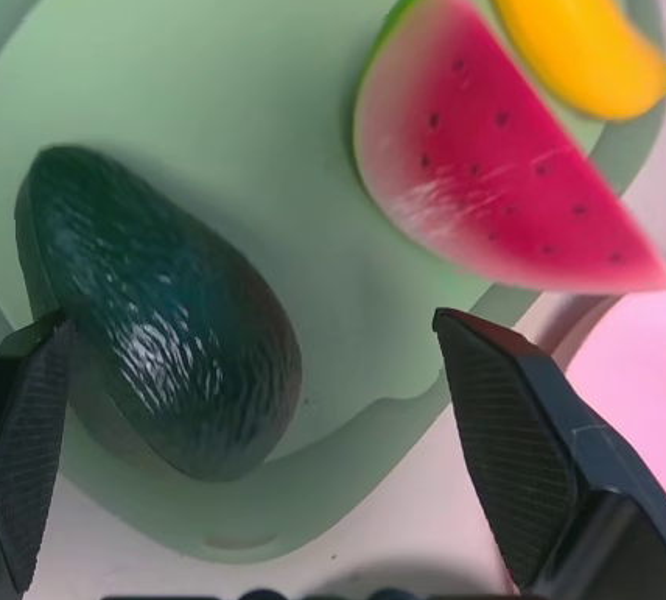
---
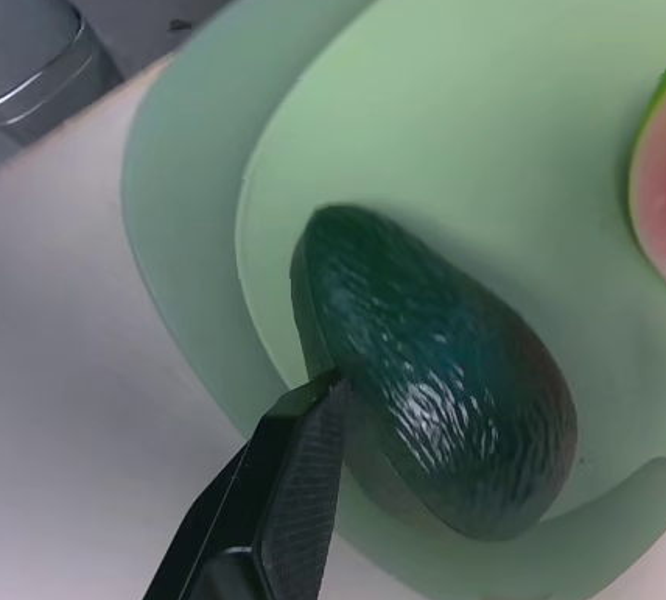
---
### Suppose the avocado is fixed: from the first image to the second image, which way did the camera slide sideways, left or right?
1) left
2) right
1)

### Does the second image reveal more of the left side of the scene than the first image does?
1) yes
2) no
1)

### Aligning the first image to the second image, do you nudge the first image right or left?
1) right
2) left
1)

